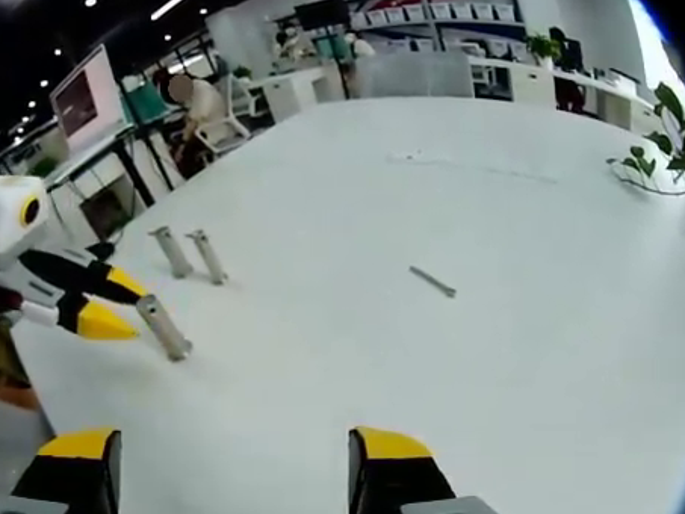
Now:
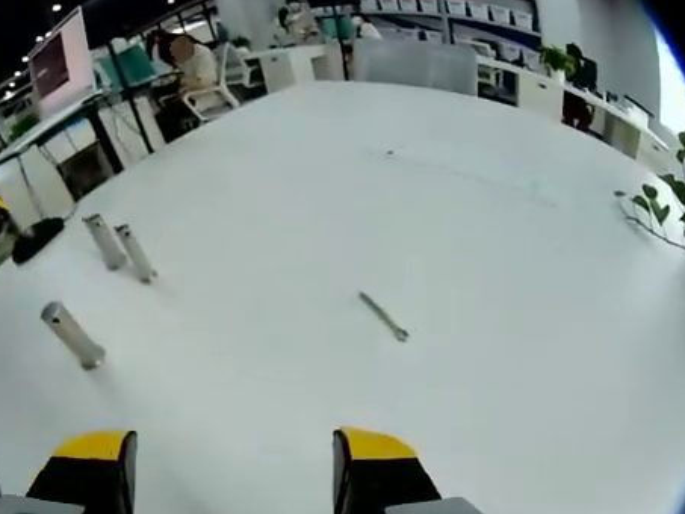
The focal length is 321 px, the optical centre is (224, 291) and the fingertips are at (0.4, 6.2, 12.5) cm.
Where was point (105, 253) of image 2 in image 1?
[172, 262]
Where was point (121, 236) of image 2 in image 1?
[196, 241]
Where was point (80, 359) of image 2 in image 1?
[168, 351]
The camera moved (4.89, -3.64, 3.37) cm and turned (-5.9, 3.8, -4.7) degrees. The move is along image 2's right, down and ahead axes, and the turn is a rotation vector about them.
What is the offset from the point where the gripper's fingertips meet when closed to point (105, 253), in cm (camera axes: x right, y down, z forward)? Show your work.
In image 1: (172, 262)
Lens distortion: too large to triangulate
Depth ≈ 33.2 cm
Right of the camera ≈ -13.1 cm
Down from the camera ≈ -4.2 cm
Offset = (right, down, depth) - fingertips = (-13.1, -4.2, 33.2) - (0.4, 6.2, 12.5) = (-13.5, -10.4, 20.7) cm
If I closed now, would that point be between the fingertips? no
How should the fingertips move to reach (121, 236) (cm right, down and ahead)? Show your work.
In image 1: (196, 241)
Lens distortion: too large to triangulate
Depth ≈ 27.3 cm
Right of the camera ≈ -9.2 cm
Down from the camera ≈ -4.9 cm
Offset = (right, down, depth) - fingertips = (-9.2, -4.9, 27.3) - (0.4, 6.2, 12.5) = (-9.6, -11.1, 14.8) cm
If I closed now, would that point be between the fingertips? no
